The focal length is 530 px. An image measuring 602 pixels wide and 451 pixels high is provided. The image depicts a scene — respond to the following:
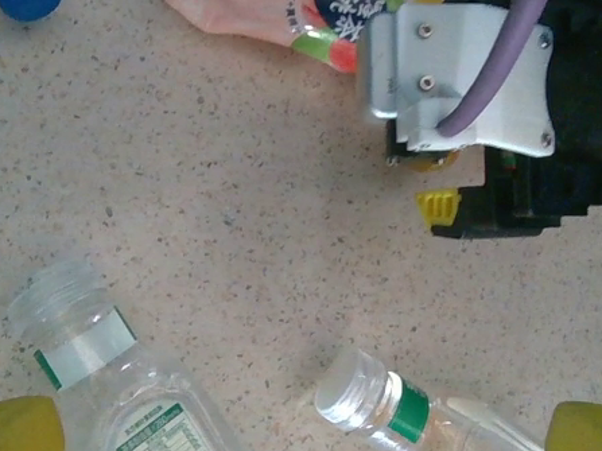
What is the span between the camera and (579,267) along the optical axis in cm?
41.0

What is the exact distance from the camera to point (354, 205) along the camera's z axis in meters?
0.34

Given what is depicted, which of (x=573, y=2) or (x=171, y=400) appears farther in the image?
(x=573, y=2)

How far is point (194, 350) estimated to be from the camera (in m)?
0.27

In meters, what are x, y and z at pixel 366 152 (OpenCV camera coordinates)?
(0.044, -0.048, 0.349)

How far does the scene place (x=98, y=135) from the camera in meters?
0.28

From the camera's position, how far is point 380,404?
0.864 feet

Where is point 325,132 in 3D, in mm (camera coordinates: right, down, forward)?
(15, -59, 338)

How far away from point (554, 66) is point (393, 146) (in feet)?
0.24

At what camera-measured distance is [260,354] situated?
11.33 inches

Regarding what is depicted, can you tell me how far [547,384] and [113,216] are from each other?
313mm

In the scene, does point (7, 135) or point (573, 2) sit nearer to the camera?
point (573, 2)

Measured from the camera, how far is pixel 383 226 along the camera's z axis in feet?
1.12

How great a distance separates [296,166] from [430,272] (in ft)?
0.37

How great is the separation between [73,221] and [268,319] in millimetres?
116

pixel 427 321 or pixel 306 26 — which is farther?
pixel 427 321

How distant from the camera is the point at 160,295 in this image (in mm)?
273
